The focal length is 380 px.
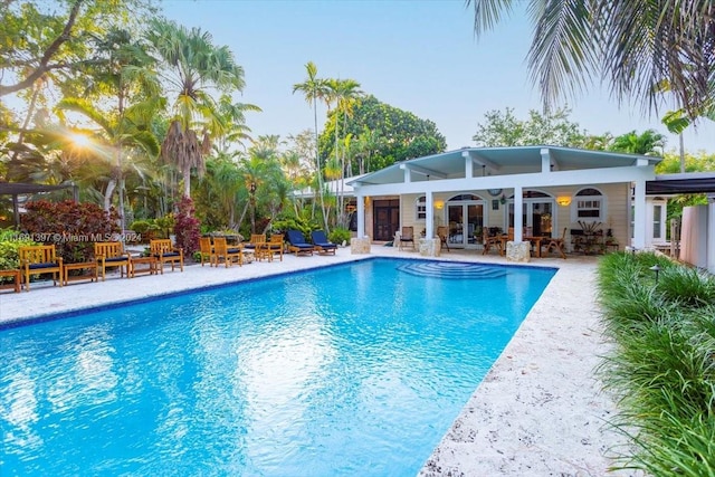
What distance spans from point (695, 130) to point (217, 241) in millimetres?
11810

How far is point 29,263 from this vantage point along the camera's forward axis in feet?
29.2

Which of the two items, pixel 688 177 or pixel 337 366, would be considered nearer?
pixel 337 366

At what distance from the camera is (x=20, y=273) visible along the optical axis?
8.39 m

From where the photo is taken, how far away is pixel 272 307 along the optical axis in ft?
26.1

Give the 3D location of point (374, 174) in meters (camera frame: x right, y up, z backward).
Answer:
(0.74, 2.73, -16.50)

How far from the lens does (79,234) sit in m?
10.2

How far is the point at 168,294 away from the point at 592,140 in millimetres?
29878

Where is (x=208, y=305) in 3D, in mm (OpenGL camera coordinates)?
(-3134, -1409, -8078)

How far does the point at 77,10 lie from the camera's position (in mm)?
13117

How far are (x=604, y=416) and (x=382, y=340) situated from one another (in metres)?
3.19

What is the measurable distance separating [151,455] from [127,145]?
573 inches

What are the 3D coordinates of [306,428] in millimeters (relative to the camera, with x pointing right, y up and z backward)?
(-452, -1689, -3418)

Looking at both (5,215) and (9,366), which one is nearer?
(9,366)

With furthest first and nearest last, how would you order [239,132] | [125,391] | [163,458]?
[239,132] → [125,391] → [163,458]

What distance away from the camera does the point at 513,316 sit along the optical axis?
688 cm

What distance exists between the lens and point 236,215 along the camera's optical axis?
64.0 ft

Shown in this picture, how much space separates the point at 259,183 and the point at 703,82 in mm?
16887

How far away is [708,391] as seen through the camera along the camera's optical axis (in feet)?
8.42

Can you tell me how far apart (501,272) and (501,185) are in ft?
10.2

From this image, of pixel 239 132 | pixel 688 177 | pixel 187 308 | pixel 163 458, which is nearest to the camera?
pixel 163 458

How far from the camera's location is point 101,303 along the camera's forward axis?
741cm
